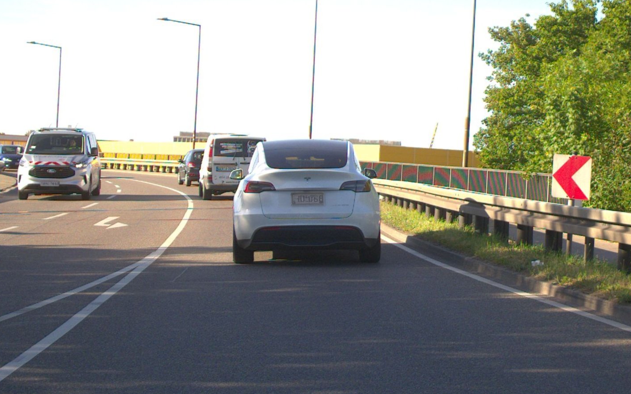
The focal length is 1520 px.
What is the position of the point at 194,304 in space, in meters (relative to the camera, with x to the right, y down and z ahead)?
(-1.20, 1.06, 15.17)

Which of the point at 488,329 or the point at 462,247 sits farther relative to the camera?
the point at 462,247

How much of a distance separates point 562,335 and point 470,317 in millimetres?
1469

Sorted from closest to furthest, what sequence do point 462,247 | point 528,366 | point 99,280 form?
point 528,366 → point 99,280 → point 462,247

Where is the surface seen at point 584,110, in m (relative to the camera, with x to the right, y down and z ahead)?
(5.07, -1.61, 28.49)

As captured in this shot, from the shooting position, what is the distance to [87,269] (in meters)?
19.4

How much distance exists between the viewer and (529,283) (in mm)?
16660

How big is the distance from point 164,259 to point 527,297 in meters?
6.89

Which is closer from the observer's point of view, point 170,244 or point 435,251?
point 435,251

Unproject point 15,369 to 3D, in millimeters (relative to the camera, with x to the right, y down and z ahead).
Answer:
(-2085, 1190, 10662)

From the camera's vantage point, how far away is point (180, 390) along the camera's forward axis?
9.79 m

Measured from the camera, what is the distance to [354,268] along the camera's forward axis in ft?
63.7

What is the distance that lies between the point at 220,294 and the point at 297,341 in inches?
153

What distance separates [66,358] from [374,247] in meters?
8.00

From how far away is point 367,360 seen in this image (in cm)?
1101

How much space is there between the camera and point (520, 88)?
138 feet

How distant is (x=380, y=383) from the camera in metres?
10.0

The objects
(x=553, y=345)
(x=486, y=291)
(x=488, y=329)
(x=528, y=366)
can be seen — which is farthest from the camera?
(x=486, y=291)

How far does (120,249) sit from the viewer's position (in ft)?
74.6

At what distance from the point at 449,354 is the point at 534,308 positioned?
131 inches

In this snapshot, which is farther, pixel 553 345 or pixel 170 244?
pixel 170 244

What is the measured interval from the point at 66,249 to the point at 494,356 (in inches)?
503

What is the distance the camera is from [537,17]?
139 ft
